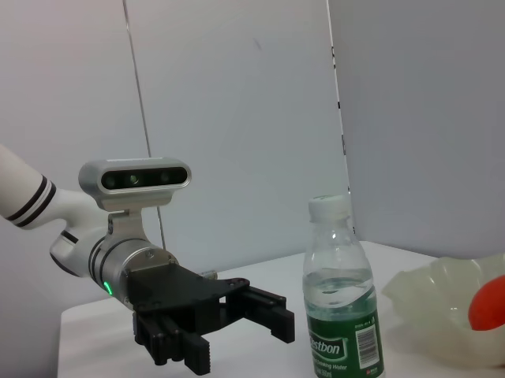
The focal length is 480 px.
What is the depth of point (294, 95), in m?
0.96
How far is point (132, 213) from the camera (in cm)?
43.7
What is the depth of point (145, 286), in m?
0.37
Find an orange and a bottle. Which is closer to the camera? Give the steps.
Orange: at (489, 303), depth ≈ 45.4 cm
Bottle: at (342, 303), depth ≈ 37.8 cm
Depths: 37.8 < 45.4
Answer: bottle
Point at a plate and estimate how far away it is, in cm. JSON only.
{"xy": [442, 307], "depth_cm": 54.5}
